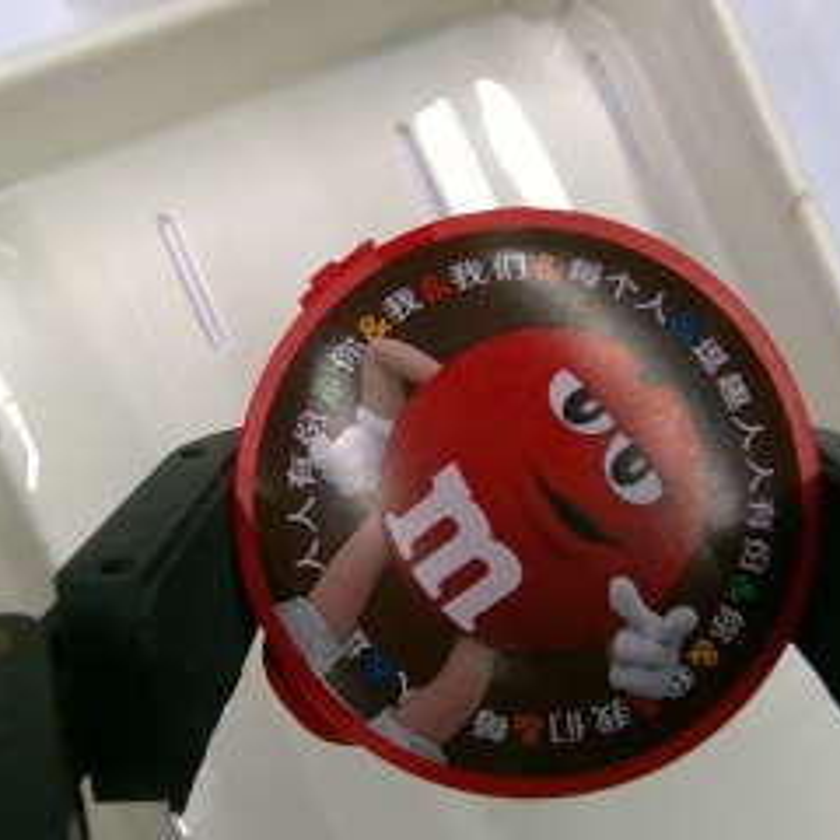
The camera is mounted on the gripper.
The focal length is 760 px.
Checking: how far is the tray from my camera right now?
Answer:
180 mm.
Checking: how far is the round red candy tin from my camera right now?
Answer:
80 mm.
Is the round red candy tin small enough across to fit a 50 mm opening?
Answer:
No.
